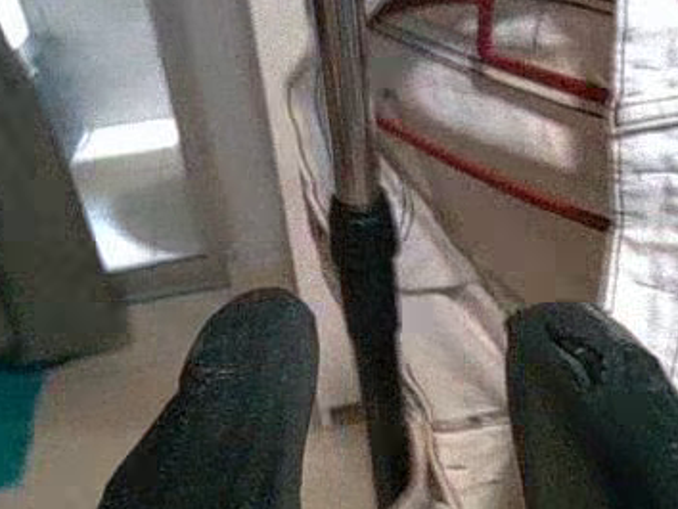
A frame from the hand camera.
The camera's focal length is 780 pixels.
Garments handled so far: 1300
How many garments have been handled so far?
1300 garments.
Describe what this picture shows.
Two dark gripper fingers are on either side of a metal pole with a black lower section, with pale fabric with red trim and white fabric on the right and a bright, glassy panel at the upper left.
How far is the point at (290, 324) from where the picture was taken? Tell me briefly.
Depth: 0.089 m.
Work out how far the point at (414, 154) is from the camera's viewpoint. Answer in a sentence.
It's about 0.367 m away.
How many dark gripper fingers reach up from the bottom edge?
Two dark gripper fingers reach up from the bottom edge.
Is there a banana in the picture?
No, there is no banana in view.
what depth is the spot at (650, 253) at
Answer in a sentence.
That's 0.283 m.
